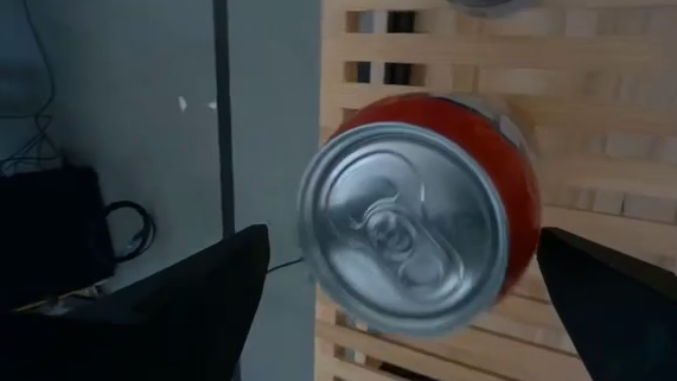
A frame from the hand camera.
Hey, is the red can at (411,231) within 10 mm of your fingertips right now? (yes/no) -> No.
